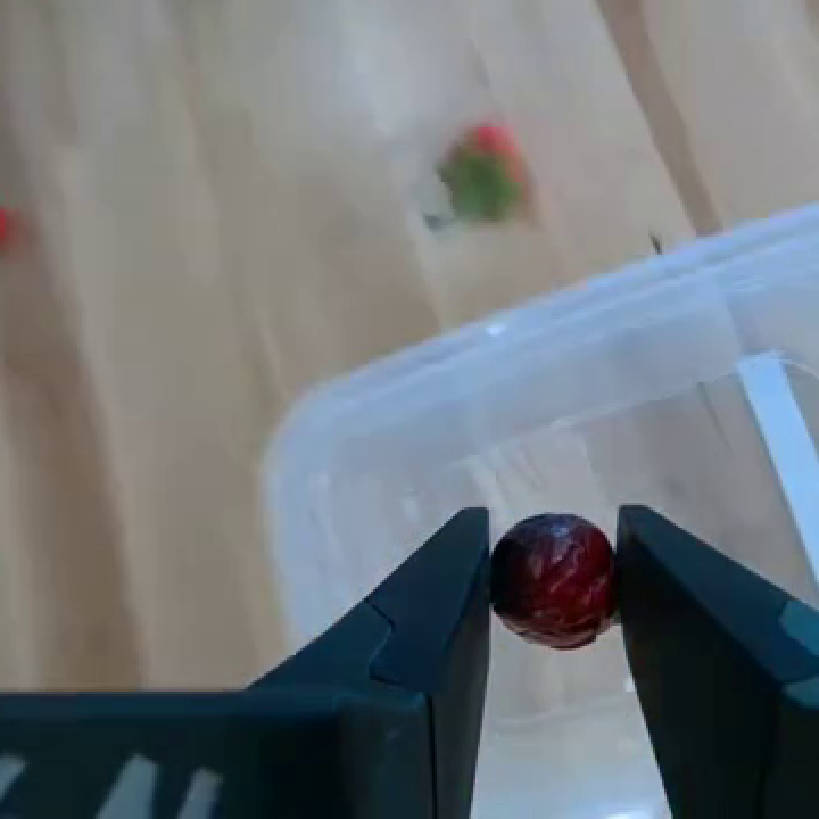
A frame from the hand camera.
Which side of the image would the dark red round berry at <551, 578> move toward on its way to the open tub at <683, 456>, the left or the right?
right
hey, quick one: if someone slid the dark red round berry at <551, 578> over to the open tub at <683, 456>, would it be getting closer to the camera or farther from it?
farther
